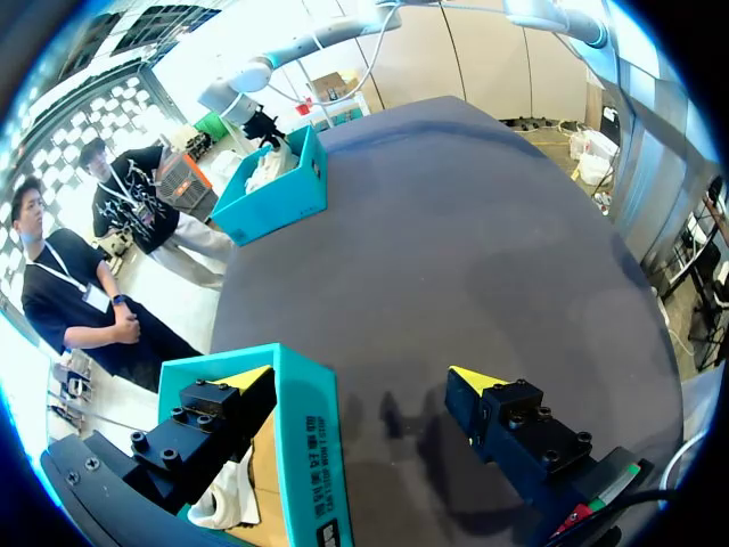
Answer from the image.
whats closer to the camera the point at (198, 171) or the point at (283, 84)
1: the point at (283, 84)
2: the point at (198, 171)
1
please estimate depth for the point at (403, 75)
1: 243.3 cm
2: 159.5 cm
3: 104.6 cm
2
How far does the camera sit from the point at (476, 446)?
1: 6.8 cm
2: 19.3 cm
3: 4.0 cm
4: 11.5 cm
1
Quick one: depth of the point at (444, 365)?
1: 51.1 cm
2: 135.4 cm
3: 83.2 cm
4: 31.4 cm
4
